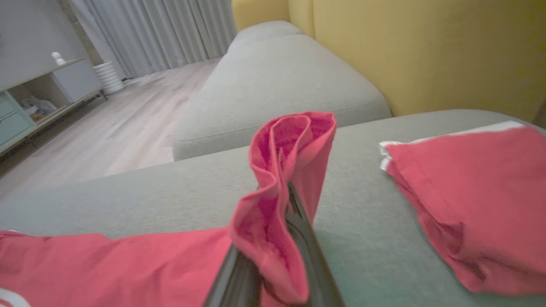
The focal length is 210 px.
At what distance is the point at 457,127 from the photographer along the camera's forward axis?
0.953 feet

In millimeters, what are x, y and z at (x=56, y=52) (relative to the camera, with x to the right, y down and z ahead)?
(-2451, -1344, 2236)

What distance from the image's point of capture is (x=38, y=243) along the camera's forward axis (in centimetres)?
21.9

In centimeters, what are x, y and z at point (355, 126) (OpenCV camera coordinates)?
(13.6, -7.2, 34.6)

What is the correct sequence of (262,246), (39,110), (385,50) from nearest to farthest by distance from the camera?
(262,246)
(385,50)
(39,110)

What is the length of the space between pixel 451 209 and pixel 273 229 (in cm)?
14.7

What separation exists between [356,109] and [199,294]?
461 mm

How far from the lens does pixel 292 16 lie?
200.1cm

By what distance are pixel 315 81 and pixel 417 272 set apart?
0.509 m

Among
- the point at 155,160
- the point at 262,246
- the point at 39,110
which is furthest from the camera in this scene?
the point at 39,110

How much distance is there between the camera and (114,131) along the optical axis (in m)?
1.612

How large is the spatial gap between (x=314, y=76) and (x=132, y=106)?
2122 mm

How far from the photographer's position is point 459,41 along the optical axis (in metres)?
0.345

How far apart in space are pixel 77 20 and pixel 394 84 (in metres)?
3.486

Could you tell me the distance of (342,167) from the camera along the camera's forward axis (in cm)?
25.3

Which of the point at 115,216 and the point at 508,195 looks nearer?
the point at 508,195

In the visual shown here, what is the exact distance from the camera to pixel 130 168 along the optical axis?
43.95 inches

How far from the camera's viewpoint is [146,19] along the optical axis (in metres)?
2.867

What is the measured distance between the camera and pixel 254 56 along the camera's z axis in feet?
2.896

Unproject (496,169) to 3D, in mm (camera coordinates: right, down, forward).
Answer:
(185, -1, 166)

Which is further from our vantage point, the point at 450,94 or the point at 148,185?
the point at 450,94

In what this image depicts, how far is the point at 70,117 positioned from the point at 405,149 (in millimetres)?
3189

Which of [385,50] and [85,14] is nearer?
[385,50]
